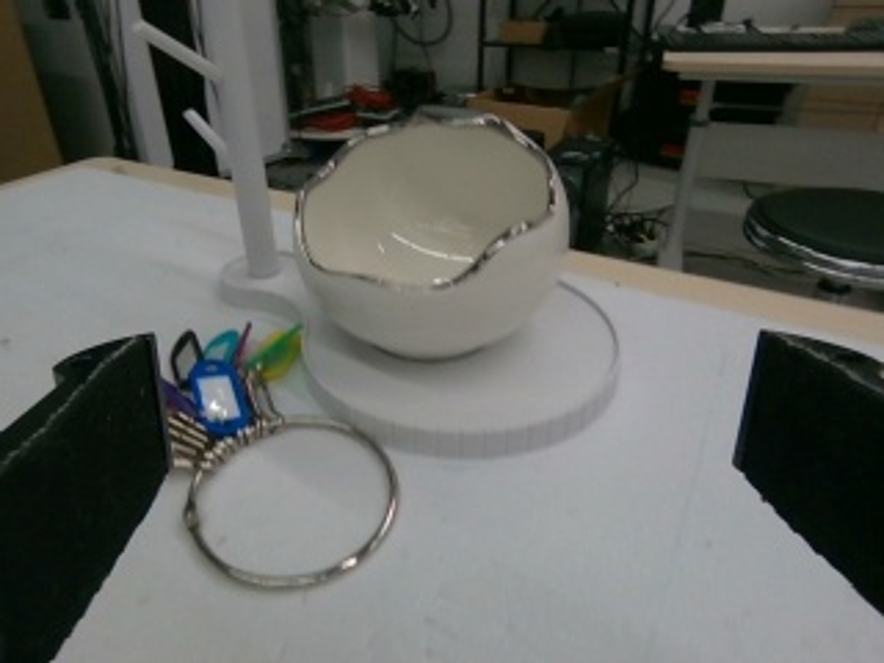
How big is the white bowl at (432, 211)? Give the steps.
Real span ≈ 12.7 cm
Edge pixels: (296, 237), (567, 237)
Apparent span = 567 − 296 = 271 px
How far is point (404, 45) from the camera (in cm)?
306.9
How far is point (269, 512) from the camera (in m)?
0.24
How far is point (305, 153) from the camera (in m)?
2.89
